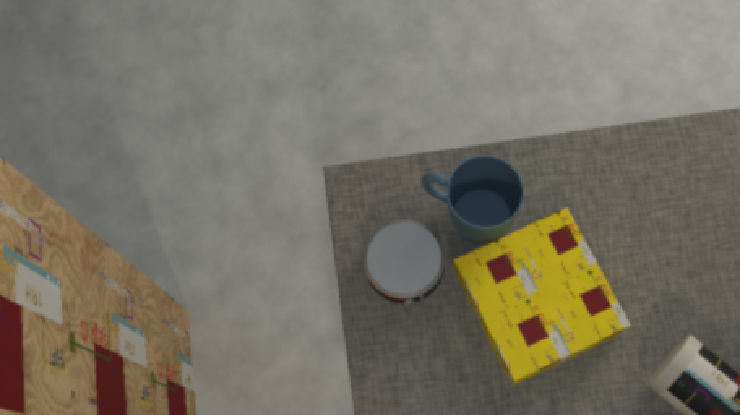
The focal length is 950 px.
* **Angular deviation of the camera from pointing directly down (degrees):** 18
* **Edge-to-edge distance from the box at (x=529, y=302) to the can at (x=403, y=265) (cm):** 1
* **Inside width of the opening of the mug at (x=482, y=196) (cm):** 7
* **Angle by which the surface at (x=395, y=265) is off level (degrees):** 0
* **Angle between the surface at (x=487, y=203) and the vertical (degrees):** 90
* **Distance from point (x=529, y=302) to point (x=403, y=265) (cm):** 14
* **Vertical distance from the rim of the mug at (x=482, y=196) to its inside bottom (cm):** 8
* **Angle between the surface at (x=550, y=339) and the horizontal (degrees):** 0
